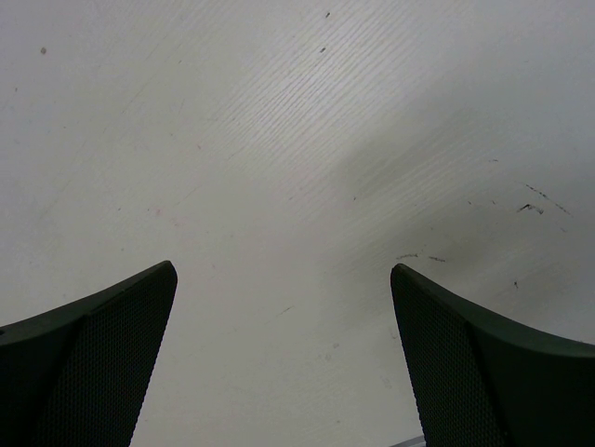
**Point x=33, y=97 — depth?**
approx. 13.7 inches

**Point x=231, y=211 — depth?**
approx. 12.3 inches

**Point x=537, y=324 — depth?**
approx. 10.0 inches

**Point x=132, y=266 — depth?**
approx. 14.4 inches

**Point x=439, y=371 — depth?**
approx. 3.9 inches

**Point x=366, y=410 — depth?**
approx. 12.7 inches

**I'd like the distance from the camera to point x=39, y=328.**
approx. 3.2 inches

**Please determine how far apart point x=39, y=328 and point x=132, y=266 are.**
approx. 12.1 inches

